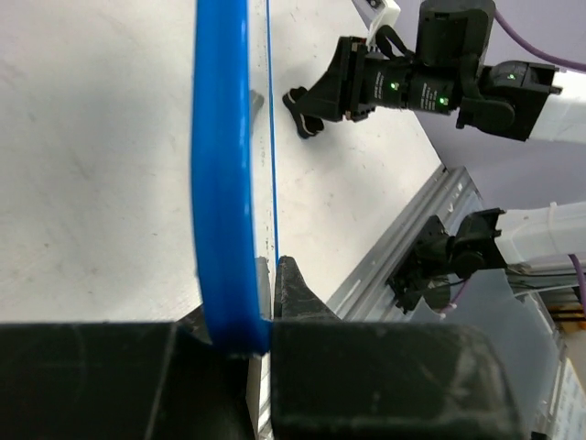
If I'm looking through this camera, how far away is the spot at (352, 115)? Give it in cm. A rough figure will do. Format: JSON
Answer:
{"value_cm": 46}
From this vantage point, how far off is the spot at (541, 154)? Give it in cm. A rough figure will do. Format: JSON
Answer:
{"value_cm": 69}
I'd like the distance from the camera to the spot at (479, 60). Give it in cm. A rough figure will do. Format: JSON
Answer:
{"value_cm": 36}
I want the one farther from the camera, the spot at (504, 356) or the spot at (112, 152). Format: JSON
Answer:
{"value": "spot at (504, 356)"}
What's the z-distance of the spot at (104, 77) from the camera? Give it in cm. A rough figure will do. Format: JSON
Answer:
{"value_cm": 38}
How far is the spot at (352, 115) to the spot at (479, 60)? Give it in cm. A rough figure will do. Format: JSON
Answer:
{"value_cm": 15}
